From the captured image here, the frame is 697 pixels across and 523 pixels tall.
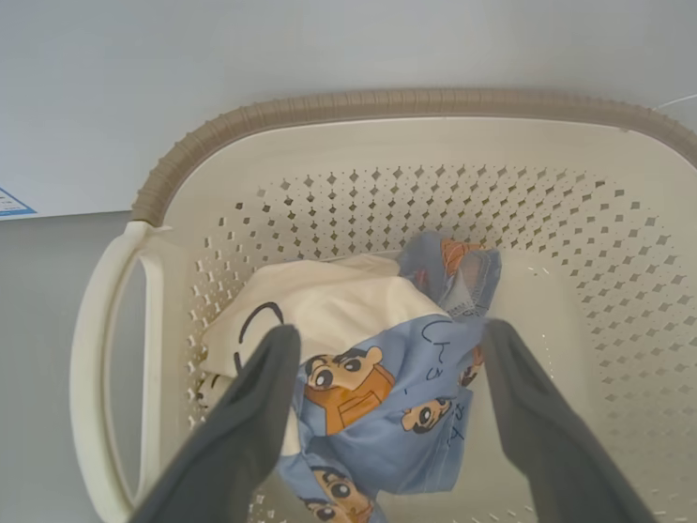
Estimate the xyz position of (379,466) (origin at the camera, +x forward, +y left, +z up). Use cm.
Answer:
(22.6, -1.5, -9.9)

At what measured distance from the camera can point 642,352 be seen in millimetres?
265

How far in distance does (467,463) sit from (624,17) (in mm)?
261

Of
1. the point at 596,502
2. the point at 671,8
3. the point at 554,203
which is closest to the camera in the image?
the point at 596,502

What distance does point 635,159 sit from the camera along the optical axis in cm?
22.9

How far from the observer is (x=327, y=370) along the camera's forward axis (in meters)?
0.205

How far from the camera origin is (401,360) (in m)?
0.217

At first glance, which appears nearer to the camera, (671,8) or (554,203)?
(671,8)

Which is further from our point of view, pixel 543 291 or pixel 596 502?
pixel 543 291

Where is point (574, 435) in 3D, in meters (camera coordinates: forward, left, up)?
(0.069, -0.035, -0.027)

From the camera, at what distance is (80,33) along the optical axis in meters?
0.166

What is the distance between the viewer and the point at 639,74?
21.1cm

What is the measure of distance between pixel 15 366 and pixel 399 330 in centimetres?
24.6

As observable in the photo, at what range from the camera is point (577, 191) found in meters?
0.266

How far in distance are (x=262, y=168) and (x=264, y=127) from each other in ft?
0.071

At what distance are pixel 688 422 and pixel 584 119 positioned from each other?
0.553 ft

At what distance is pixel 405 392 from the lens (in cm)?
22.0

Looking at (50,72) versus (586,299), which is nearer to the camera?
(50,72)

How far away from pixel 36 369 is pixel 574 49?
351mm

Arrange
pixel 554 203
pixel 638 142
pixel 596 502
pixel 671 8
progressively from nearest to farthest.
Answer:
pixel 596 502 → pixel 671 8 → pixel 638 142 → pixel 554 203

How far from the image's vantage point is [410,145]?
233mm

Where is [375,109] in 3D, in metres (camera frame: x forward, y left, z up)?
(0.217, -0.013, 0.071)

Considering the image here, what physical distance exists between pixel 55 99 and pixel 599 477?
0.227m
